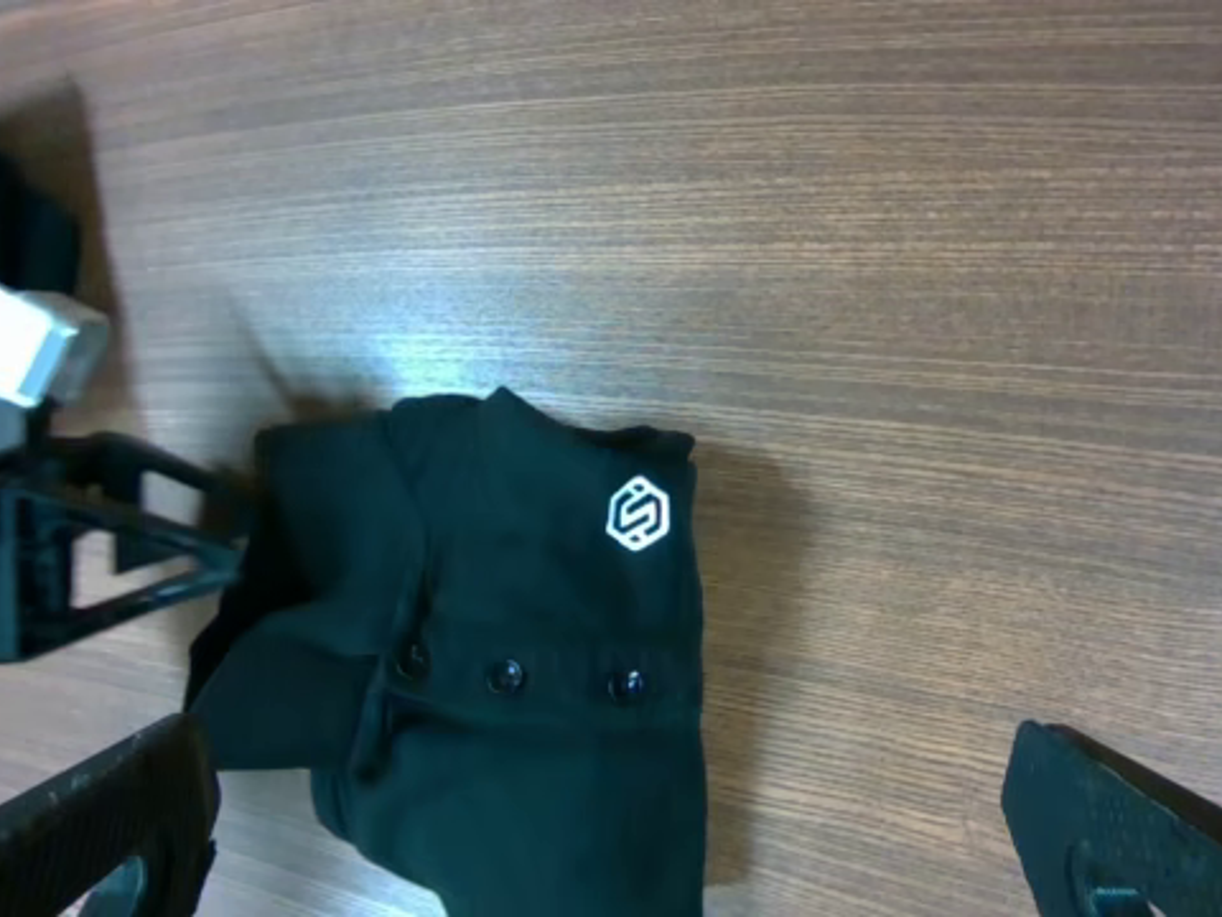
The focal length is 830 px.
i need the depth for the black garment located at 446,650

Approximately 30.2 cm.

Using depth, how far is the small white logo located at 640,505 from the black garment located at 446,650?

Approximately 9.1 cm.

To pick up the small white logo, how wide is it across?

Approximately 2.3 cm.

